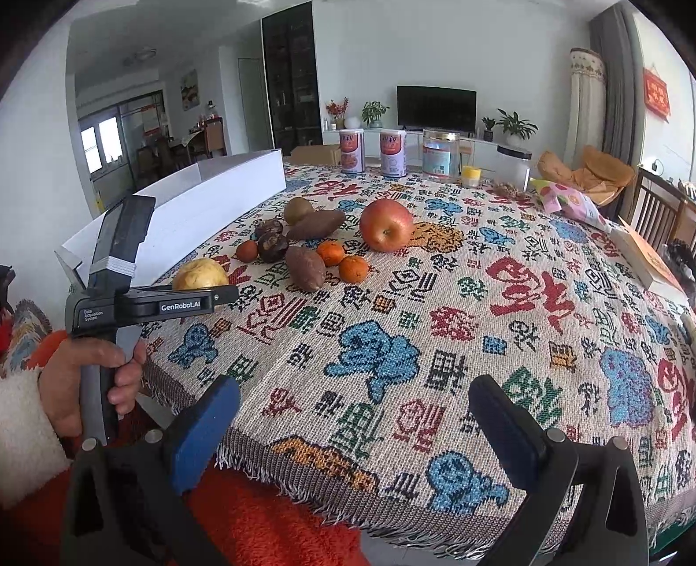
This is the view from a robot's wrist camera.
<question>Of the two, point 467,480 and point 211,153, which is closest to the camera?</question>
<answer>Point 467,480.</answer>
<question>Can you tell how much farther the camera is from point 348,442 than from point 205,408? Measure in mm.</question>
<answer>Around 83 millimeters.</answer>
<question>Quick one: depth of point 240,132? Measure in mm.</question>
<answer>Around 3982 millimeters.</answer>
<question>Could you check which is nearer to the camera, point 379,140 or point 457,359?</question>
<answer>Point 457,359.</answer>
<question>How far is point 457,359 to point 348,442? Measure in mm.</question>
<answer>Around 110 millimeters.</answer>
